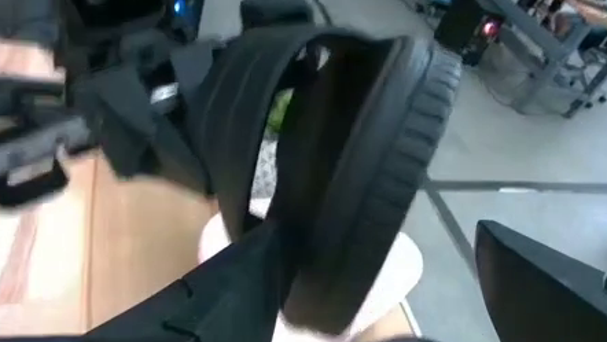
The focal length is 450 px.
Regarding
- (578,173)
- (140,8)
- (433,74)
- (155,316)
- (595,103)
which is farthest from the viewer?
(595,103)

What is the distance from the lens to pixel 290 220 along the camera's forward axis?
129 mm

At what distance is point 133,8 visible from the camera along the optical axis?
22.6 centimetres

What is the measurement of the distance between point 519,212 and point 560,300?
2.575 m

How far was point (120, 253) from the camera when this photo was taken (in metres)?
0.552

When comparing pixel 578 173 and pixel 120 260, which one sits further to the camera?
pixel 578 173

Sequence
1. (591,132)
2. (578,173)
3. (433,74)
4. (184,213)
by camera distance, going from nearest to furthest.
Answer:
(433,74) → (184,213) → (578,173) → (591,132)

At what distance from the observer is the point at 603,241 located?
240.0 cm

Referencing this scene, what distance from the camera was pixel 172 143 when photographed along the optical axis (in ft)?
0.686

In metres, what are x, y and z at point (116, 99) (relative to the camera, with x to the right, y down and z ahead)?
(-0.081, -0.031, 0.203)

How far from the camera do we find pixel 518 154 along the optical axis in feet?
9.237

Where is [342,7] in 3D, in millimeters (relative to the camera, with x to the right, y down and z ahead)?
(327, -1345, 3650)

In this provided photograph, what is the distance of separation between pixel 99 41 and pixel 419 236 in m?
1.925

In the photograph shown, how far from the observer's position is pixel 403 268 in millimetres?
522

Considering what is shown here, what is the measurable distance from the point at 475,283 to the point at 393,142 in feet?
6.540

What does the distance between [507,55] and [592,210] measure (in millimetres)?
1592

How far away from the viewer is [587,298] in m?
0.064

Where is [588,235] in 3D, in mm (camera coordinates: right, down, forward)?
(1616, 368, 2393)

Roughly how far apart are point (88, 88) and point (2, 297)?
38.0cm

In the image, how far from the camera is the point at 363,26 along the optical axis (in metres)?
3.508

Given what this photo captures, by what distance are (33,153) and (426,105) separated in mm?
189

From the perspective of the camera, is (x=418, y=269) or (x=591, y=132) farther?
(x=591, y=132)

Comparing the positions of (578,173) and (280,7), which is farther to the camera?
(578,173)
